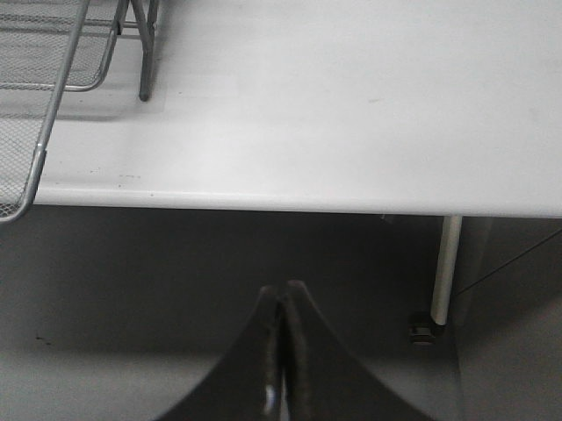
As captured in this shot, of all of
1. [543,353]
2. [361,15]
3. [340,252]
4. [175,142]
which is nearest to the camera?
[175,142]

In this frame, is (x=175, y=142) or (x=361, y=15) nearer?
(x=175, y=142)

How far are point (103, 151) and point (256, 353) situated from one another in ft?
1.308

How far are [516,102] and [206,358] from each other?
2.700 ft

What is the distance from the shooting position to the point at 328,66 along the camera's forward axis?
487 mm

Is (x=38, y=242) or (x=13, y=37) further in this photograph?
(x=38, y=242)

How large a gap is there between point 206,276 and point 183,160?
2.271ft

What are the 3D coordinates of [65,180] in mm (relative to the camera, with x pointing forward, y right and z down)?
(413, -209, -20)

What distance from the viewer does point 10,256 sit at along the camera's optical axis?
110.1cm

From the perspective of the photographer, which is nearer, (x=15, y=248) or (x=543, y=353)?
(x=543, y=353)

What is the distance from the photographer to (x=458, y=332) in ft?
3.066

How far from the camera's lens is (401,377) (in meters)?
0.973

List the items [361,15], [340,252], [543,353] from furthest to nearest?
[340,252] → [543,353] → [361,15]

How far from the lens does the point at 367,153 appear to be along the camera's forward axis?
43.5 centimetres

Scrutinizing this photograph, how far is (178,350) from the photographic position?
999mm

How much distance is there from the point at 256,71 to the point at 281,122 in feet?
0.244

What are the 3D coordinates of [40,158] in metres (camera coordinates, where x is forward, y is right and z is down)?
(0.315, -0.177, -0.031)

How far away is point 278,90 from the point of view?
46.9 cm

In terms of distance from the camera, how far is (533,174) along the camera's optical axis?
42.6 centimetres

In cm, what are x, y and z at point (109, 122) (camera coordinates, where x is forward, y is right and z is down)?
(44.5, -18.0, -8.1)

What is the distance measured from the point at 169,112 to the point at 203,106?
3.5 centimetres

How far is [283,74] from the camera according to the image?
0.481 meters

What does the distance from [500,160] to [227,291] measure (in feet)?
2.519
